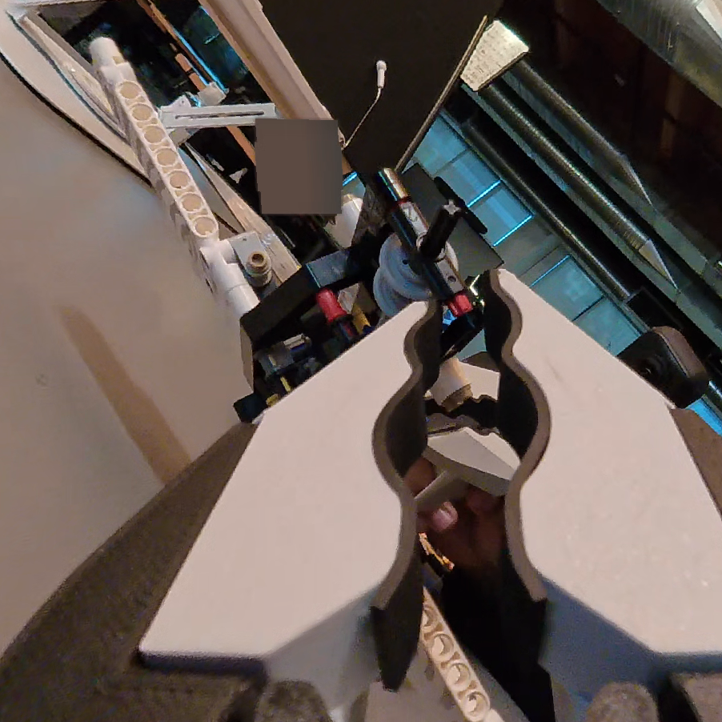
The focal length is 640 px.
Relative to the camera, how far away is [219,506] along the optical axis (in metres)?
0.09

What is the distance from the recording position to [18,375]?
20.5 centimetres

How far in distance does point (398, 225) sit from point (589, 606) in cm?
9.9

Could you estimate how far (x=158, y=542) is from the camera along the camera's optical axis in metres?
0.08

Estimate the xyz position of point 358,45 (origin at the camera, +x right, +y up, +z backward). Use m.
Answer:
(0.006, 0.271, -0.560)

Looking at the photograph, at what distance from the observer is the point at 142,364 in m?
0.28

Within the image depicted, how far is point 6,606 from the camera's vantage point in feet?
0.47

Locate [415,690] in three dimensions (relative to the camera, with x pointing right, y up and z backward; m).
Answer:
(0.027, -0.141, -0.276)

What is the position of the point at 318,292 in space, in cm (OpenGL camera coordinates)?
(-0.9, 1.9, -18.4)

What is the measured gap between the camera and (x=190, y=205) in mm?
206

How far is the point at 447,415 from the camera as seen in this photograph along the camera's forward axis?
278mm

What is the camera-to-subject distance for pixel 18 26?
0.51 m

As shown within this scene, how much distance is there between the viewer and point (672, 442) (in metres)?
0.08
